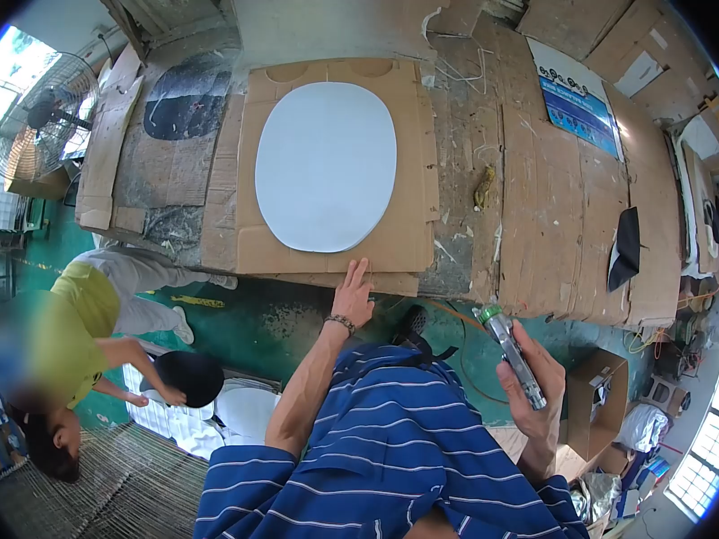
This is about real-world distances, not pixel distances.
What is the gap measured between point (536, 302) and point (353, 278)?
583 mm

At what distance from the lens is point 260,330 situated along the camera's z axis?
1445 millimetres

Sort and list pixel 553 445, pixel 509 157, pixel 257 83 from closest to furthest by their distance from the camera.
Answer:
pixel 553 445 → pixel 257 83 → pixel 509 157

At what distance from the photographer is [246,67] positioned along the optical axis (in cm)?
63.5

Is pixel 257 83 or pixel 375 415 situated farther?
pixel 257 83

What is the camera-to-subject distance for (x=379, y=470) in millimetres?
241

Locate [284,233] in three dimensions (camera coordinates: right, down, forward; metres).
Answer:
(-0.180, -0.088, 0.649)

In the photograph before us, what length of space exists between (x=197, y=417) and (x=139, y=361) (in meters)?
1.017

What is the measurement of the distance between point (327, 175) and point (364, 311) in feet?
1.091

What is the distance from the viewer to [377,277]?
0.678 meters

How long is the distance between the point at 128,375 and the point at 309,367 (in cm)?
181.6

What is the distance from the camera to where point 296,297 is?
1.435m

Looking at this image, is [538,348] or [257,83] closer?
[538,348]

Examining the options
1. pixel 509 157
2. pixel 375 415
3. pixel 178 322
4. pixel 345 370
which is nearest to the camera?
pixel 375 415

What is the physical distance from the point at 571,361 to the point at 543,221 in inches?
53.72

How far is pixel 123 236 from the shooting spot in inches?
27.41

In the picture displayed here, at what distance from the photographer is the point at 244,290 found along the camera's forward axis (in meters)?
1.425

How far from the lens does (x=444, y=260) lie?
70.9cm

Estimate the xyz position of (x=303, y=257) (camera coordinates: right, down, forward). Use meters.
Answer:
(-0.137, -0.030, 0.668)

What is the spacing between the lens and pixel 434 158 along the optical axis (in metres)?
0.649

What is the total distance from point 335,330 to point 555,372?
0.391 metres

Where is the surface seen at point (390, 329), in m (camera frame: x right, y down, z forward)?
(0.162, 0.306, 1.388)
